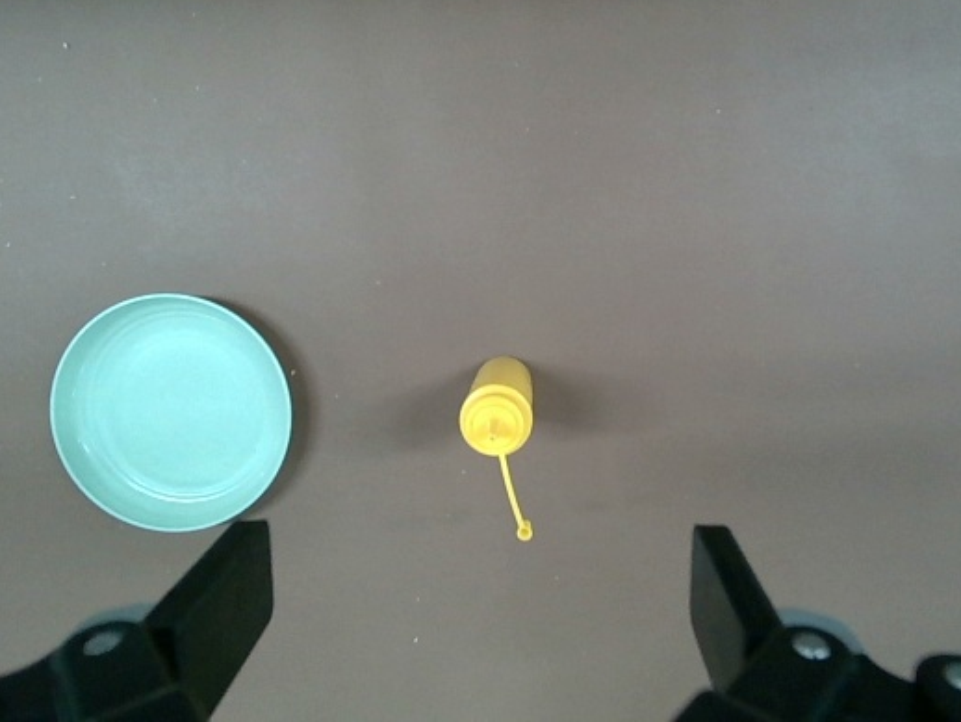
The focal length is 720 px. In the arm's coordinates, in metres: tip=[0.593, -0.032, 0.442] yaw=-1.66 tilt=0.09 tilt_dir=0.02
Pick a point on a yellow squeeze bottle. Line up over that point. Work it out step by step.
Yellow squeeze bottle: pixel (496, 414)
Where the gripper would land: (523, 337)
Gap right in the picture ≈ -0.015 m
Gap up in the picture ≈ -0.033 m
Picture right, in the arm's axes = (cos(yaw), sin(yaw)) = (cos(-1.66), sin(-1.66)) = (-0.089, -0.996)
Picture up, in the arm's axes = (-sin(yaw), cos(yaw)) = (0.996, -0.089)
Move = gap right × picture right + gap up × picture up = -0.015 × (-0.089, -0.996) + (-0.033) × (0.996, -0.089) = (-0.032, 0.018) m
Target = tip + move = (0.593, -0.032) + (-0.032, 0.018) = (0.561, -0.014) m
Distance to move = √((-0.032)² + 0.018²) = 0.037 m
Lined up already (within 0.02 m)? 0.037 ≥ 0.02, so no
